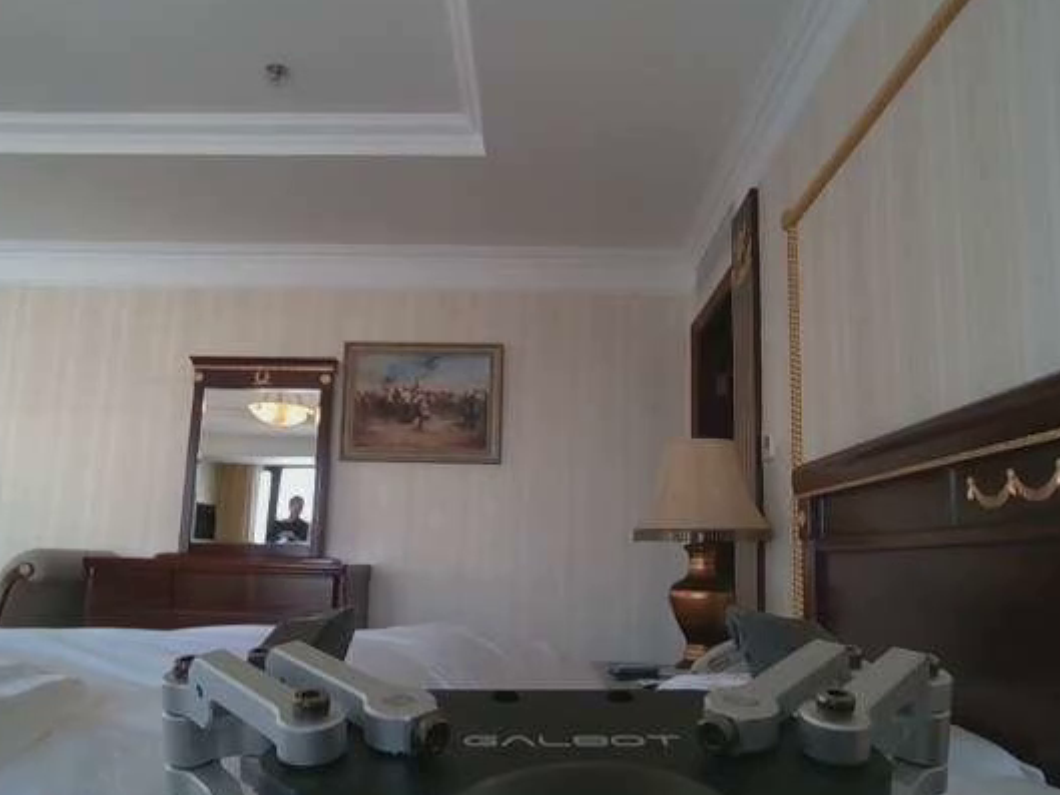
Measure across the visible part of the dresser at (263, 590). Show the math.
Actual span ≈ 120.6 cm
Opposite edges: (87, 590), (367, 590)
Span in the image = 367 - 87 = 280 px
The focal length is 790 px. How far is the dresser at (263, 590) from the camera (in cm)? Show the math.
Depth = focal length × actual span / span in the image = 790 × 120.6 / 280 = 340.3 cm
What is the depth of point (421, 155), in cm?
312.5
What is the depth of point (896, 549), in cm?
154.4
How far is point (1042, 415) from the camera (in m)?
1.07
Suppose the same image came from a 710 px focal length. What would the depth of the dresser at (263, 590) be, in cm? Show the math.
Depth = focal length × actual span / span in the image = 710 × 120.6 / 280 = 305.8 cm
